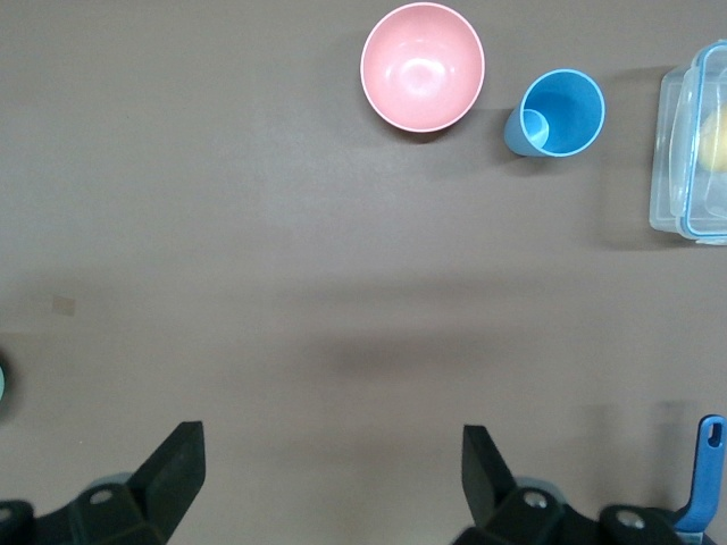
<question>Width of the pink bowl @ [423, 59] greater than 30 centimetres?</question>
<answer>no</answer>
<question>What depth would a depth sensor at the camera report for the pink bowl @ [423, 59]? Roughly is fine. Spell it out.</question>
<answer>fifty-one centimetres</answer>
